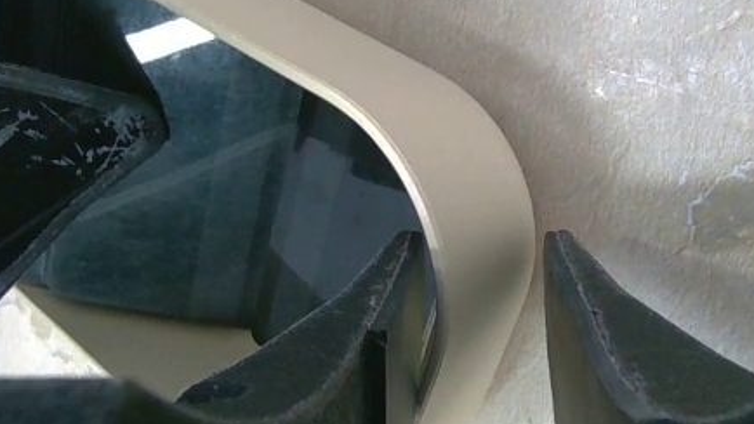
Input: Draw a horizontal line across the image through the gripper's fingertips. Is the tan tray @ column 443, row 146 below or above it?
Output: Above.
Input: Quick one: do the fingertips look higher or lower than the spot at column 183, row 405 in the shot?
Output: Higher.
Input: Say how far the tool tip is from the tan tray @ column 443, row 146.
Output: 0.02 m.
